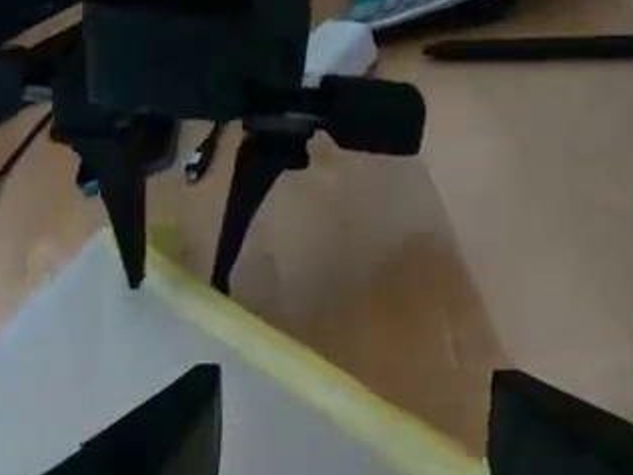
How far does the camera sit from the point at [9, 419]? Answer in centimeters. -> The camera is 33.6 cm from the point at [9, 419].
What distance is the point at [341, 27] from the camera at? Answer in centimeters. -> Depth: 41.0 cm.
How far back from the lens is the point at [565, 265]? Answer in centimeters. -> It's 27.2 cm away.
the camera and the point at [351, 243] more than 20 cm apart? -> yep
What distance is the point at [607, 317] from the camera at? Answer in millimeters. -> It's 250 mm away.
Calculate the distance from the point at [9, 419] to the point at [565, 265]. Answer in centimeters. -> That's roughly 29.0 cm.
